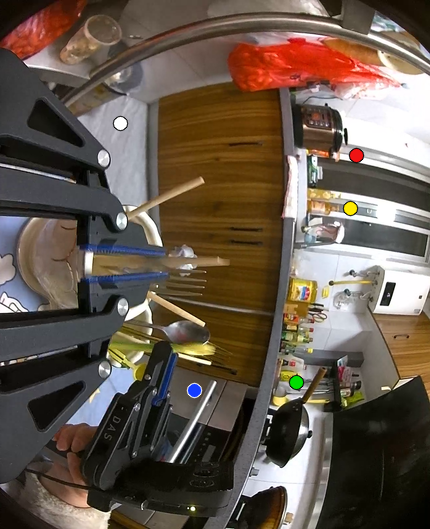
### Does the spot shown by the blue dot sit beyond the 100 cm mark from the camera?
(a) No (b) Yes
(a)

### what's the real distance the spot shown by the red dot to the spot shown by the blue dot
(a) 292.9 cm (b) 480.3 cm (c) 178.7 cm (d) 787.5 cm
(c)

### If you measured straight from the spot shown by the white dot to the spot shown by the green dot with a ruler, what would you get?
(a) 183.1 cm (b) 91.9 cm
(a)

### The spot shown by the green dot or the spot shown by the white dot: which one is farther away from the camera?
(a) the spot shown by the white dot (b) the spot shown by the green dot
(b)

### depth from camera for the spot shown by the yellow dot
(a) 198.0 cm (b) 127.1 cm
(b)

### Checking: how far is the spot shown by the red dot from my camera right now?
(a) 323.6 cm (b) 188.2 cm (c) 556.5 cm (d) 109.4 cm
(d)

